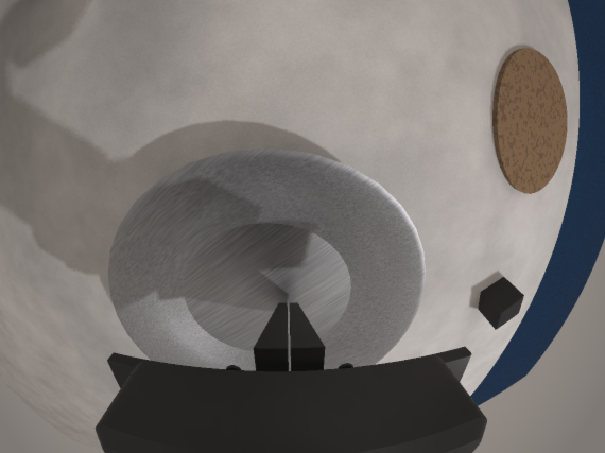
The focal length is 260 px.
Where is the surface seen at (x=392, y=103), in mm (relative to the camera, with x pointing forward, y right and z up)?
(103, 41, 57)

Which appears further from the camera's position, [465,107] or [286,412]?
[465,107]

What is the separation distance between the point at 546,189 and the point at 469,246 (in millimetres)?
96

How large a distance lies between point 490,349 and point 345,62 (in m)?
0.335

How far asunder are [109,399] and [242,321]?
9.16 inches

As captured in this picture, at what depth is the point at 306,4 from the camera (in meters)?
0.080

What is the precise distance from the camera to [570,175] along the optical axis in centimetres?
13.8

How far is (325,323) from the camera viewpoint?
0.488 ft

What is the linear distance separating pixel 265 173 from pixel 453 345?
235 millimetres

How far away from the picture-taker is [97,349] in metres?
0.146

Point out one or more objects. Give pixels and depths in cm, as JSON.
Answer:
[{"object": "block", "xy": [500, 302], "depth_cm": 15.1}, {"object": "plate", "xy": [264, 254], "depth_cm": 12.3}, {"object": "coaster", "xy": [529, 120], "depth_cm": 10.9}]

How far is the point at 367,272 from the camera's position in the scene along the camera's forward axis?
131mm

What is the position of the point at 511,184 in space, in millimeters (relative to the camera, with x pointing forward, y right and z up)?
(129, 138, 29)

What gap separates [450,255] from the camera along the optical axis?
5.77 inches

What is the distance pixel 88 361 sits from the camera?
0.152 m

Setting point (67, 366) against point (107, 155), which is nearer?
point (107, 155)

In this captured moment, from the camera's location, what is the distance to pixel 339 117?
0.104 m
